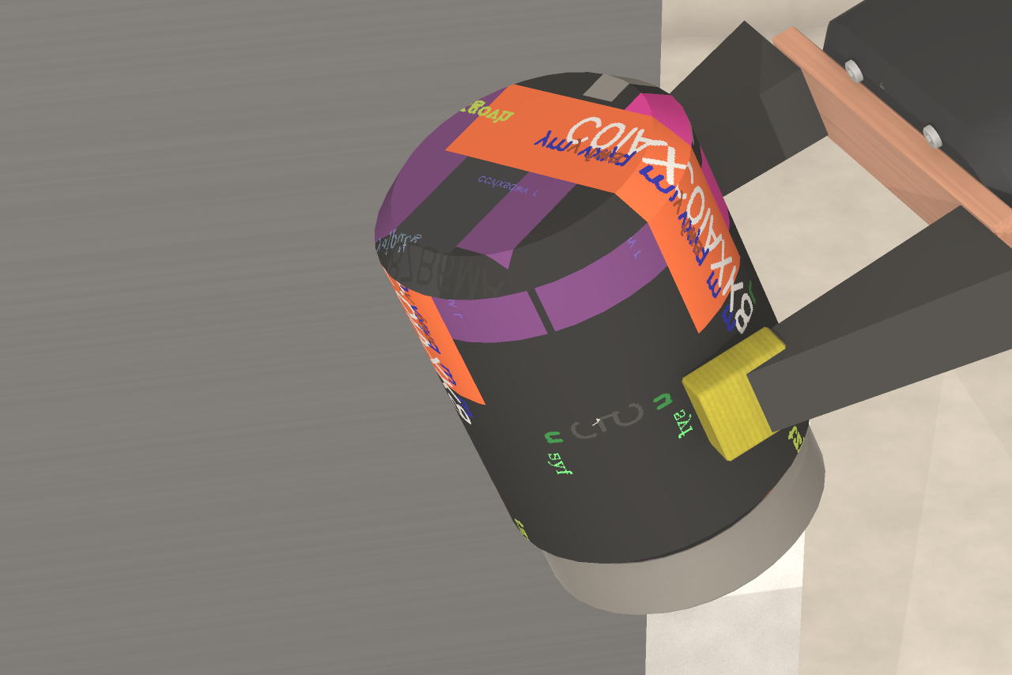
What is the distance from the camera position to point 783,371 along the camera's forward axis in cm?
78.4

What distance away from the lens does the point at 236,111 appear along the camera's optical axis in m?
1.360

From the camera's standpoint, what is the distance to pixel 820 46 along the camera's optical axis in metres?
3.649

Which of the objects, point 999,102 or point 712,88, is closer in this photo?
point 999,102

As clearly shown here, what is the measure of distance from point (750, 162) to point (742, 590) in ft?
3.048

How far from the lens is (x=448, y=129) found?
0.811 metres

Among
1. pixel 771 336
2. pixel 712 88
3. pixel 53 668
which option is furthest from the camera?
pixel 53 668

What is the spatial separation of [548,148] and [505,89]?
0.027m

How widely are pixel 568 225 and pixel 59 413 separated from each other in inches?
25.86

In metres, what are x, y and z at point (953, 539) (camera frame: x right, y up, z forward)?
(0.328, -0.148, 2.937)

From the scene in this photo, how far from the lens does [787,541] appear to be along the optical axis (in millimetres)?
826

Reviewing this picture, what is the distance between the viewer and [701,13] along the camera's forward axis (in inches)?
143.92

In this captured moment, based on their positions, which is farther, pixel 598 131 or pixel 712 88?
pixel 712 88

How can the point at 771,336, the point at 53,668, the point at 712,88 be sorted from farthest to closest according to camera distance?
the point at 53,668
the point at 712,88
the point at 771,336

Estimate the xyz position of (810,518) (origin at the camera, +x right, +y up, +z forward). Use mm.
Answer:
(63, -38, 831)

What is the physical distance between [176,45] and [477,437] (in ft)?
1.814

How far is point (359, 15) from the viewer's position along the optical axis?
1.353 m

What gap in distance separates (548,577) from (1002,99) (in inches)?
27.67

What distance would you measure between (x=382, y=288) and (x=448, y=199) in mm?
617

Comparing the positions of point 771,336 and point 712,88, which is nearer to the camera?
point 771,336

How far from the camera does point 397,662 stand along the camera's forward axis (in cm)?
148.9

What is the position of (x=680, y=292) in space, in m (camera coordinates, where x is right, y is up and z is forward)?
(0.034, 0.009, 0.782)

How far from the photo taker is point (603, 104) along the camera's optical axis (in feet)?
2.614
